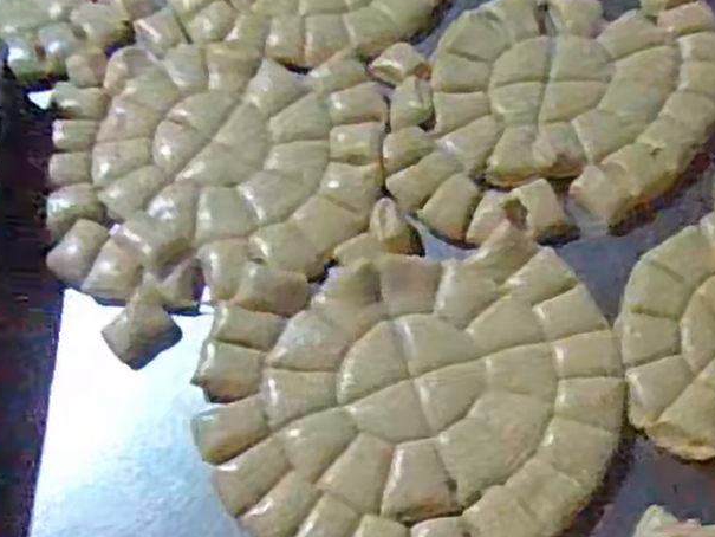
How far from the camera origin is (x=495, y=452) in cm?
53.7

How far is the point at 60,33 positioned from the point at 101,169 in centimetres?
13.9

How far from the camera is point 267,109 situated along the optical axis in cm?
67.8

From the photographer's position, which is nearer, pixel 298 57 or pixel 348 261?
pixel 348 261

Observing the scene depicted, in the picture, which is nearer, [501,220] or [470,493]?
[470,493]

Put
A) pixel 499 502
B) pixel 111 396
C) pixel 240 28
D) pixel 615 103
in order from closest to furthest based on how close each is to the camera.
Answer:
pixel 499 502 < pixel 111 396 < pixel 615 103 < pixel 240 28

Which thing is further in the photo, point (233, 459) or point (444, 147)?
point (444, 147)

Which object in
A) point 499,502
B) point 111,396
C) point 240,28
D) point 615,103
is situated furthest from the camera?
point 240,28

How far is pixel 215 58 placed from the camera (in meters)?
0.705

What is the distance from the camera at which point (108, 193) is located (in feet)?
2.127

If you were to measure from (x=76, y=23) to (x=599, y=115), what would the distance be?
0.394 metres

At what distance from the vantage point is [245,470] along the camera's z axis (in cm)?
54.8

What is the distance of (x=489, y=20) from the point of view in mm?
699

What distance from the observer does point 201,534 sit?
1.755 feet

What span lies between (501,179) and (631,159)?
0.293ft

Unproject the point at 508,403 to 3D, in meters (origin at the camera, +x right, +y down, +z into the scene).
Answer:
(0.091, 0.081, 0.552)

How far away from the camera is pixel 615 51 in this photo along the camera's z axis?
673 millimetres

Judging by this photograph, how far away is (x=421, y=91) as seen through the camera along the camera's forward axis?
0.672 metres

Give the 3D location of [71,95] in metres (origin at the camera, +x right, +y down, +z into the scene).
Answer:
(-0.201, -0.122, 0.695)

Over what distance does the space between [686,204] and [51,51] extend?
46.9 centimetres

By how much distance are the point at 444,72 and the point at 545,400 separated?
0.259 m

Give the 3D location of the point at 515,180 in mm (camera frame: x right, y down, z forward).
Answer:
(108, -60, 629)

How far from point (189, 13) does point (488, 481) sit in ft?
1.385
